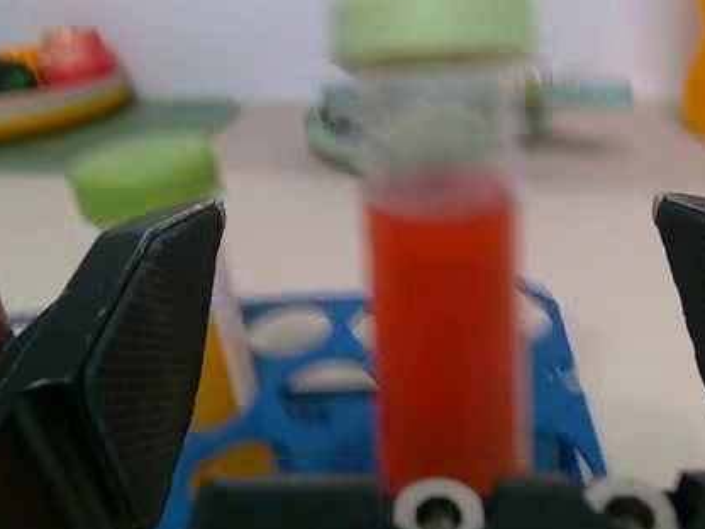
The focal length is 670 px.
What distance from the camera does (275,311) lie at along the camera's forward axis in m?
0.227

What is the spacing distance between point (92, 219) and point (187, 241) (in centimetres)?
7.4

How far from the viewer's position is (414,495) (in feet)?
0.179

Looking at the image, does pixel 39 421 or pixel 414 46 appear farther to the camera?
pixel 414 46

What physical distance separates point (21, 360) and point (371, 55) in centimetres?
6.2

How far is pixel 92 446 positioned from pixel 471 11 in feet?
0.236

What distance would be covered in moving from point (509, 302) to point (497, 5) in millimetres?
47

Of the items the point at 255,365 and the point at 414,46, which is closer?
the point at 414,46

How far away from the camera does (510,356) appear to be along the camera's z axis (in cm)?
10.8

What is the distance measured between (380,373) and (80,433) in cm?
5.5

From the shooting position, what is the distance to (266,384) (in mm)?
193

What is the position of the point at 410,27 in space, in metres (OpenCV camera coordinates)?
(0.008, -0.034, 0.093)

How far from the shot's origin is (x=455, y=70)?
0.095 m

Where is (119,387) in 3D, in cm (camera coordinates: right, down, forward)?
(-2.3, 1.2, 6.8)

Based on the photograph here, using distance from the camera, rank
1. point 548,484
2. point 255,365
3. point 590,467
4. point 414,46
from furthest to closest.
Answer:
point 255,365, point 590,467, point 414,46, point 548,484

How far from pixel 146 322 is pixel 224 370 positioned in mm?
106

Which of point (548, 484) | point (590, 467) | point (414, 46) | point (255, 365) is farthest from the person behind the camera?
point (255, 365)

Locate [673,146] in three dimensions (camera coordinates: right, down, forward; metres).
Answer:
(0.219, -0.080, 0.441)

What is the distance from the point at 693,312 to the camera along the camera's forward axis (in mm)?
92

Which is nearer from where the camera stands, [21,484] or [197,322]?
[21,484]

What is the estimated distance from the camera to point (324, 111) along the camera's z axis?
1.734 ft

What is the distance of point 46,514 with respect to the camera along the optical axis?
0.209ft

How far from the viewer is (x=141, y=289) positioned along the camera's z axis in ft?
0.242
